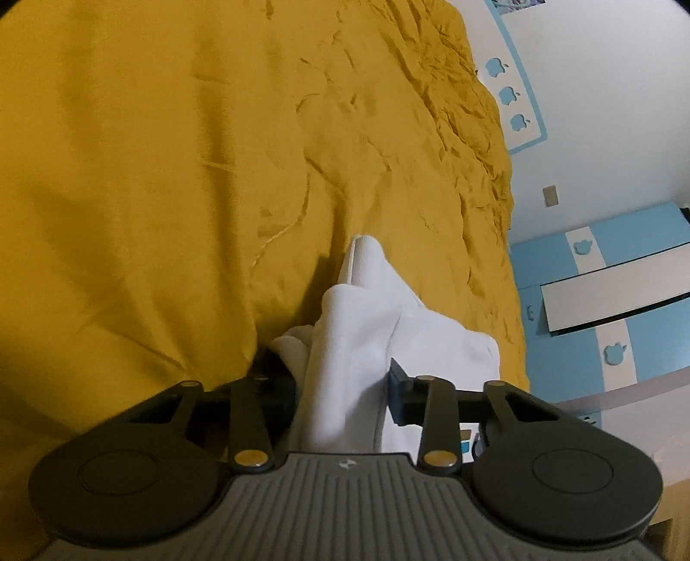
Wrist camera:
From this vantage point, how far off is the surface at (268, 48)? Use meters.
0.151 m

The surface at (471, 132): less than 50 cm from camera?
No

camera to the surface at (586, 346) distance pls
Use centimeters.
140.2 cm

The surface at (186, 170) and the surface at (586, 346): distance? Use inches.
77.4 in

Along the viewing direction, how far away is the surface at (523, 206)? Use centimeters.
185.5 cm

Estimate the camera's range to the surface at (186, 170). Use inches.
3.7 in

